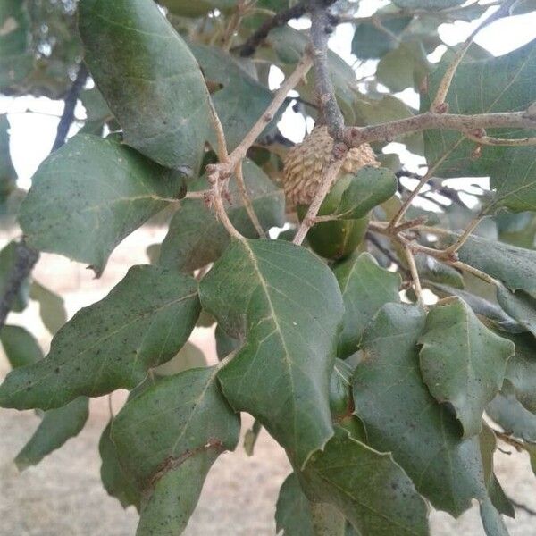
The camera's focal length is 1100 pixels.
Need depth of the brown twig at (321, 194) from the camera. I need it in cm. A rough figure will do. Say it as you would aloud. Twenty-four centimetres.
Need depth of the spot at pixel (301, 406) from the camera. I need it in cm. A rough figure will do. Say it as you would aloud. Twenty-one centimetres.
Need depth of the green leaf at (278, 338) from the camera. I need it in cm. A rough figure will do. Say it as you would aloud. Twenty-two centimetres.
Need depth of the thin twig at (70, 107) from the camera. I need it in cm. A rough figure will do. Say it as you would aloud. Thirty-six centimetres.
Need depth of the spot at pixel (320, 389) from the camera. I need it in cm. A rough figure will do. Say it as you would aloud. Twenty-one centimetres.
Need depth of the scaly acorn cup at (306, 188) from the camera. I need it in cm. A rough figure will do. Say it as you would aloud. Twenty-nine centimetres.
Tell me the distance from the viewpoint to the spot at pixel (70, 387). I need it in cm. A rough figure will do. Say it as you would aloud. Twenty-four centimetres.
